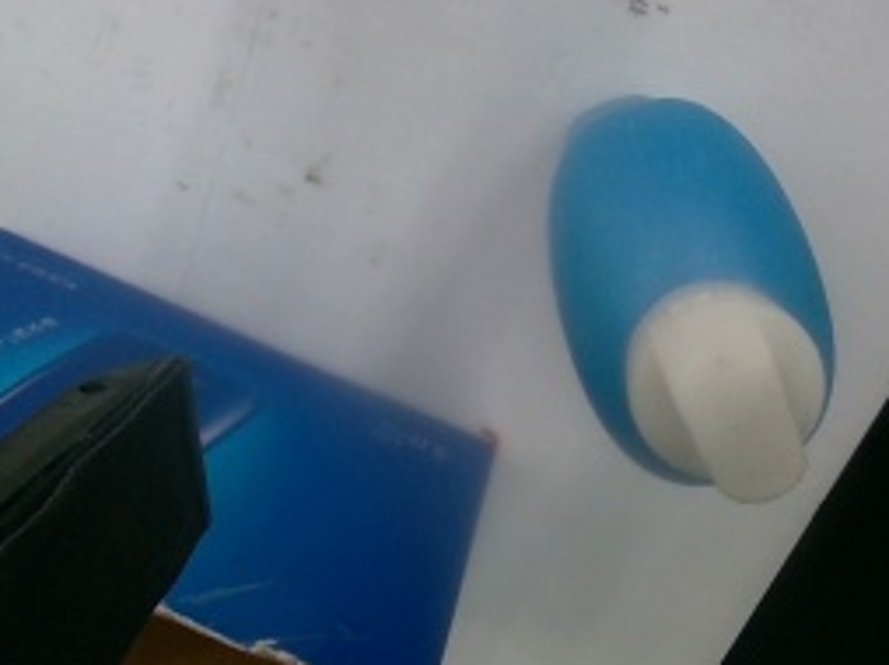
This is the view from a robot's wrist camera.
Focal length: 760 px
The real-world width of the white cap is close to 0.03 m.
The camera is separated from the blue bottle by 0.13 m.
